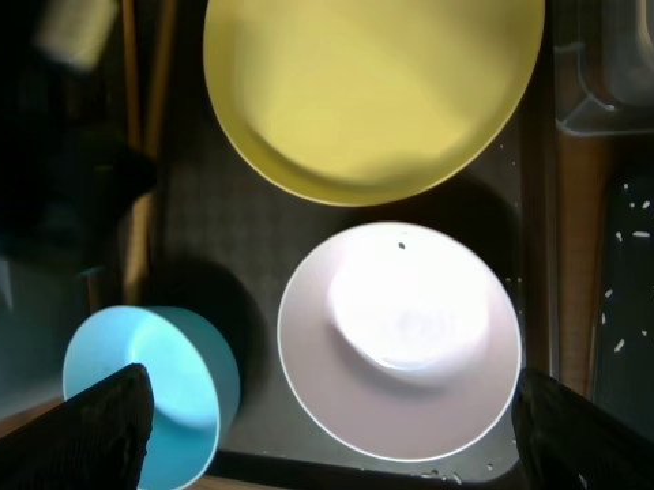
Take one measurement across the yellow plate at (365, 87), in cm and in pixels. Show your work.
True span ≈ 17.0 cm
Edge pixels: (213, 102), (517, 102)
Span in the image = 517 - 213 = 304 px
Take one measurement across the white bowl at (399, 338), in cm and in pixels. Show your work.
True span ≈ 11.9 cm
Edge pixels: (278, 343), (521, 343)
Span in the image = 521 - 278 = 243 px
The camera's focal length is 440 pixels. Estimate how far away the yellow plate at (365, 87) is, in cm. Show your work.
Distance = focal length · true span / span in the image = 440 · 17.0 / 304 = 24.6 cm
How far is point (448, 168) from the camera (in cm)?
23.3
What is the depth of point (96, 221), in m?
0.186
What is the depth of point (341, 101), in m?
0.259
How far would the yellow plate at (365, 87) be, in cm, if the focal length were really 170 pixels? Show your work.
Distance = focal length · true span / span in the image = 170 · 17.0 / 304 = 9.5 cm
